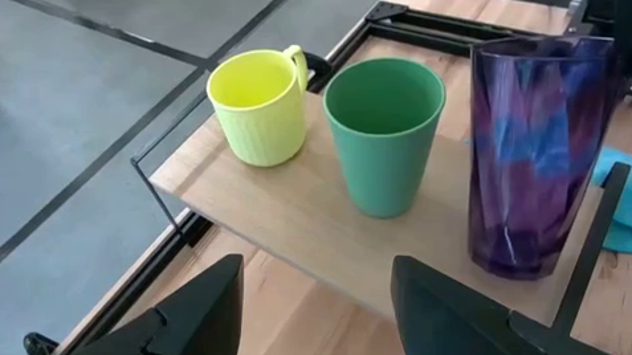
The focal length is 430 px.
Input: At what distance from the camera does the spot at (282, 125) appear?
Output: 16 in
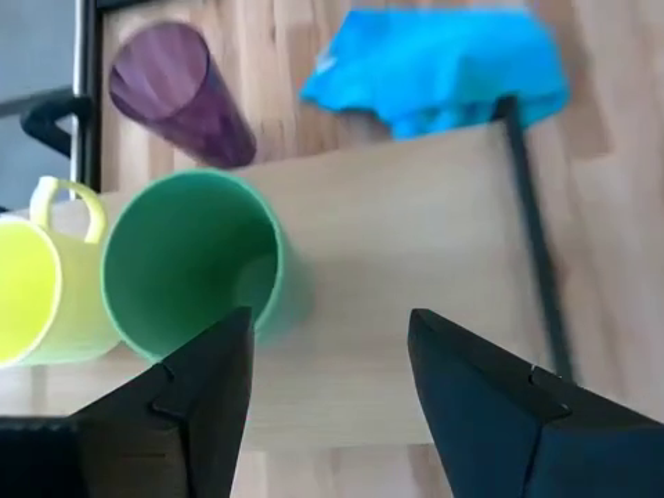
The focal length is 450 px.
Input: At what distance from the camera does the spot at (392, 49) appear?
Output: 18 in
